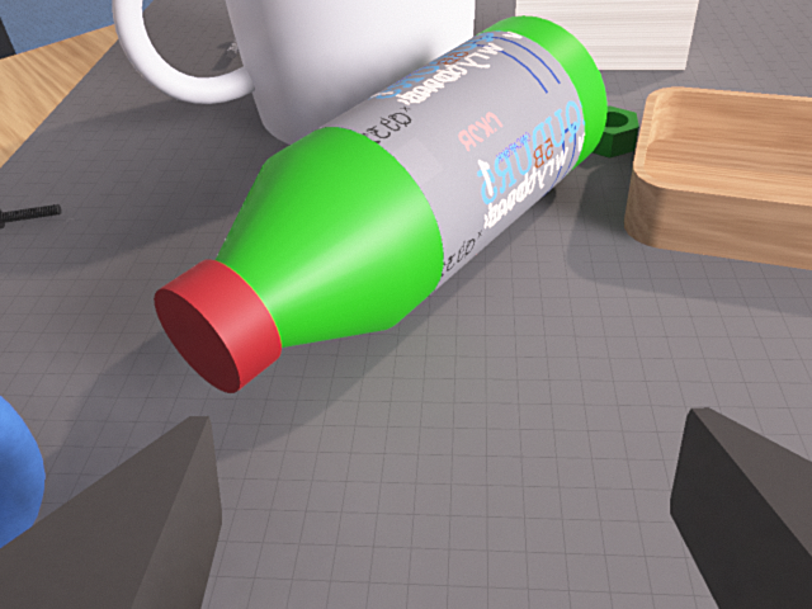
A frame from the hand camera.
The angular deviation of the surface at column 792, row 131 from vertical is 0 deg.
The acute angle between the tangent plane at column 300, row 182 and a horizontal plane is 27 deg.
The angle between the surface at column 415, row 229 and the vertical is 26 deg.
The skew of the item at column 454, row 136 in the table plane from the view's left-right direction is 51 deg.
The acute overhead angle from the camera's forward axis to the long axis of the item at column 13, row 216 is 83 deg.
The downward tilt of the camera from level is 42 deg.
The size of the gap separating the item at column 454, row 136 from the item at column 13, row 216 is 0.097m.
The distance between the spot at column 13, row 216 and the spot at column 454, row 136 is 0.168m.
